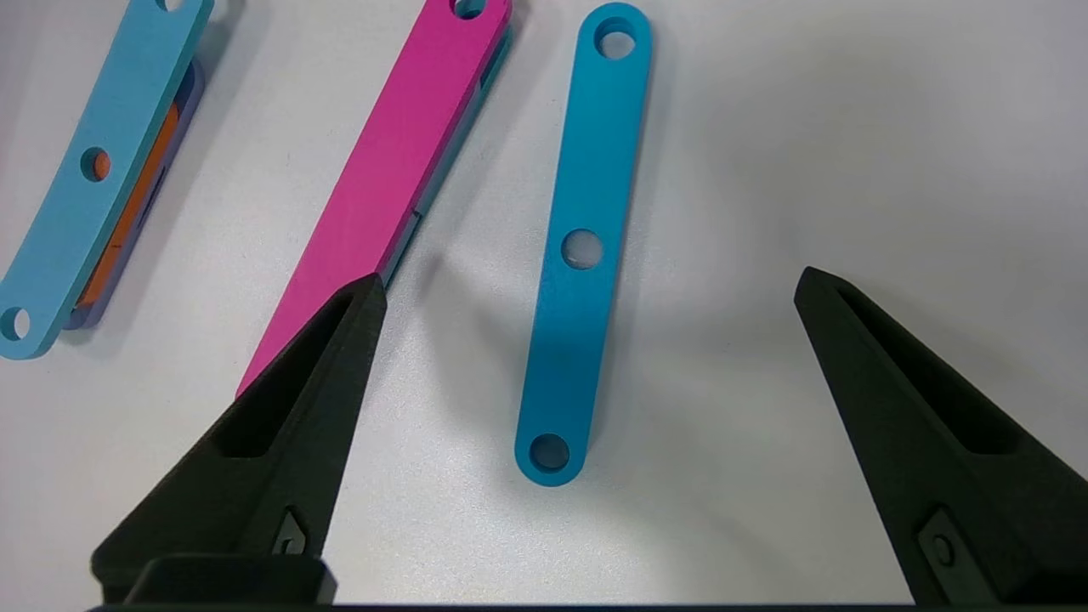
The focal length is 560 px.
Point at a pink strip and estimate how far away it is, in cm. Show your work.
Position in the image: (451, 43)
Endpoints: (338, 179), (410, 215)
Apparent size = sqrt((410 - 338)^2 + (215 - 179)^2) = 80 px
Physical size: about 2.0 cm
Depth = focal length * physical size / apparent size = 560 * 2.0 / 80 = 14.0 cm
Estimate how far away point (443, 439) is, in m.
0.146
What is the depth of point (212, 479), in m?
0.074
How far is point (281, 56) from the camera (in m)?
0.151
